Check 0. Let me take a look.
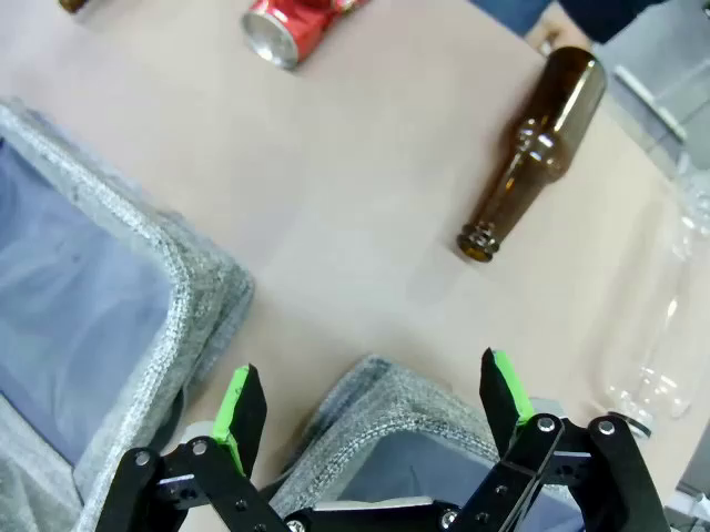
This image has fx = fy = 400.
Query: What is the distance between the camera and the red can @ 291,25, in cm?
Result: 19.4
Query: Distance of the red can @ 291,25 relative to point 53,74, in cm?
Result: 18.5
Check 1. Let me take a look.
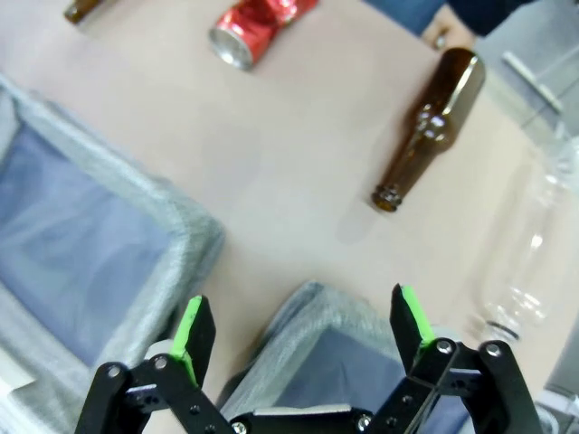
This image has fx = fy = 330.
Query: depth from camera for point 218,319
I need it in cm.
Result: 22.4
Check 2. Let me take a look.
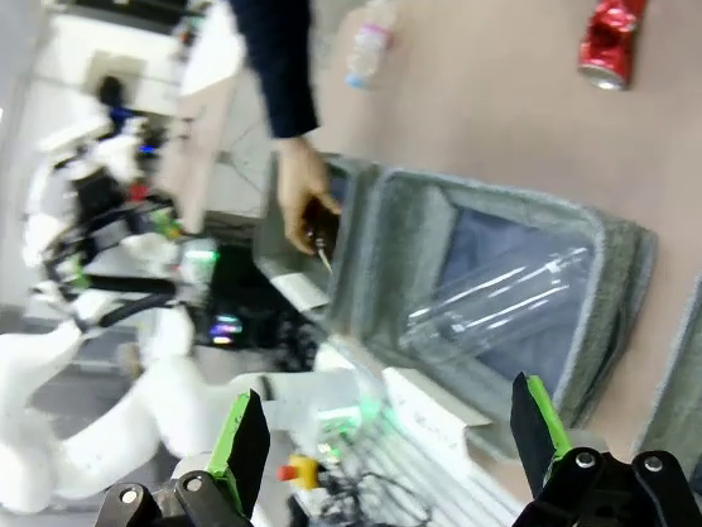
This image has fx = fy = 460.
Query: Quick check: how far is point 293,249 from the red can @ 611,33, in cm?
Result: 59.8
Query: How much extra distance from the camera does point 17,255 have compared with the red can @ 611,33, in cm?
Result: 375.2
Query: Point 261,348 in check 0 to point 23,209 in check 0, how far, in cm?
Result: 17.9
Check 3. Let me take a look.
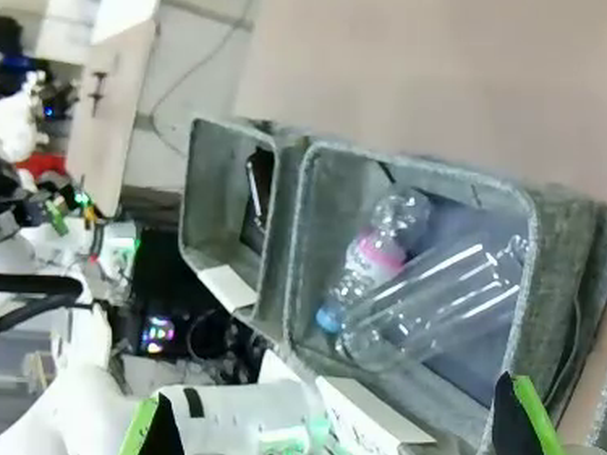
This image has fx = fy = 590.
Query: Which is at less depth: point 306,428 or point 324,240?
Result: point 324,240
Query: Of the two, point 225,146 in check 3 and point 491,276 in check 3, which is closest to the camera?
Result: point 491,276 in check 3
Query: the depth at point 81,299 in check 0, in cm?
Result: 19.6
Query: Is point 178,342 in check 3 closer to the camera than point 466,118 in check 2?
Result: nope
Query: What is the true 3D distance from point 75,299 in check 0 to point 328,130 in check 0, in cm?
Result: 17.5
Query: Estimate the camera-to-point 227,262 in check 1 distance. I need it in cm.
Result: 23.0
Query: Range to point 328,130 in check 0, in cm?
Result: 21.5
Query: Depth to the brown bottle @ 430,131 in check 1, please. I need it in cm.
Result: 22.5
